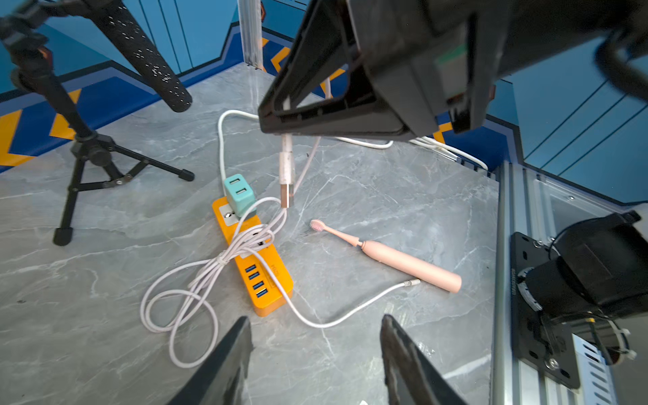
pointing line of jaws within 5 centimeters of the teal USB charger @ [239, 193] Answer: no
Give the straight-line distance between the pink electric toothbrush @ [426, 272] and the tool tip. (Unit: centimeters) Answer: That's about 27 centimeters.
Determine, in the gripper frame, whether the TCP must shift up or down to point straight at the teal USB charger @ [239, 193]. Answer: It's down in the gripper's frame.
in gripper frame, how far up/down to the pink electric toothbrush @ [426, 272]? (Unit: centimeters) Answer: Shift 14 centimeters down.
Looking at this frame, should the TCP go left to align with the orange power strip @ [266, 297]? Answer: yes
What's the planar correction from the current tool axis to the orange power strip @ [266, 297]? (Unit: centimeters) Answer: Move 6 centimeters left and 12 centimeters down.
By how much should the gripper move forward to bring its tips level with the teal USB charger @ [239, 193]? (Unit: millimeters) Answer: Something like 190 millimeters.
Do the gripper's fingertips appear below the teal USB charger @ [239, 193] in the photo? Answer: Yes.
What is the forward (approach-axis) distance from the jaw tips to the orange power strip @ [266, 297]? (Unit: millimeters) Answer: Roughly 119 millimeters.
